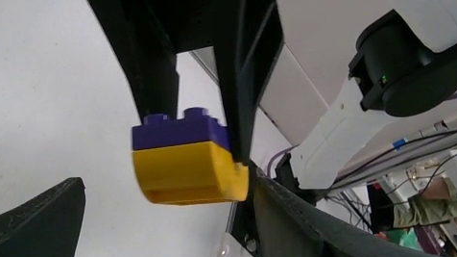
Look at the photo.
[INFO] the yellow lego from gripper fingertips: 0.8 inches
